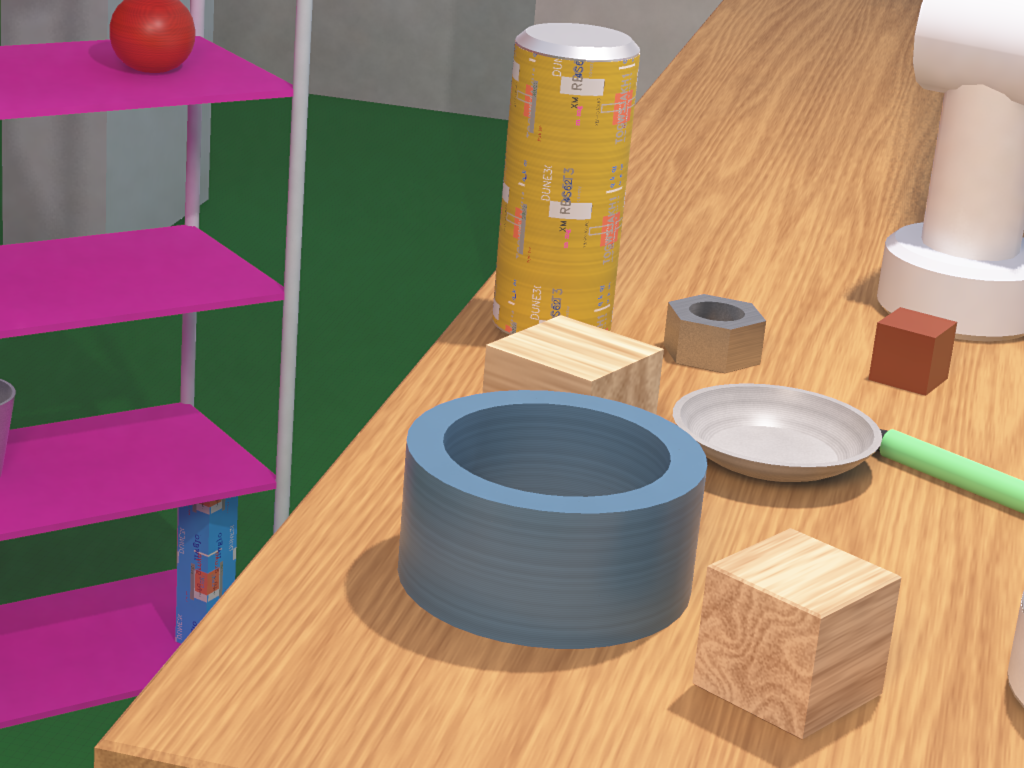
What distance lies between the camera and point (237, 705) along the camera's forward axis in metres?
0.63

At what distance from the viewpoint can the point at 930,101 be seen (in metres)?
1.41

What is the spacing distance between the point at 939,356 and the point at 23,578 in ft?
5.21

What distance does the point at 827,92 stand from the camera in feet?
4.63

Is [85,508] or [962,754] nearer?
[962,754]

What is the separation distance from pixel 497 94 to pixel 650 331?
10.997ft

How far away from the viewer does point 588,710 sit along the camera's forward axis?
0.64 meters

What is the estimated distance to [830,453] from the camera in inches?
32.73

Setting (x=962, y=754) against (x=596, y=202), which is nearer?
(x=962, y=754)

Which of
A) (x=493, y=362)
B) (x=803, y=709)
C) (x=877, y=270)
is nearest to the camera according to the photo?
(x=803, y=709)

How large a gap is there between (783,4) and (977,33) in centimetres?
75.1

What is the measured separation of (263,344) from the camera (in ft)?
9.89

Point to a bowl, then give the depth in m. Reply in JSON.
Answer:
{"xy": [777, 431], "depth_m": 0.848}

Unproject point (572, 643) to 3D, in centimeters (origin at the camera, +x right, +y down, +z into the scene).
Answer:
(1.9, 8.3, 67.6)

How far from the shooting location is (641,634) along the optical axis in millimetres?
686

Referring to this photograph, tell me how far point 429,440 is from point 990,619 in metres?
0.20

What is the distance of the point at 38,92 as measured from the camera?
73.71 inches

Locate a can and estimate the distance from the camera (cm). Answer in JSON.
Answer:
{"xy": [564, 175], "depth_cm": 89.0}

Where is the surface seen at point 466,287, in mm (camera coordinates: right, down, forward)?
(-71, -151, 3312)
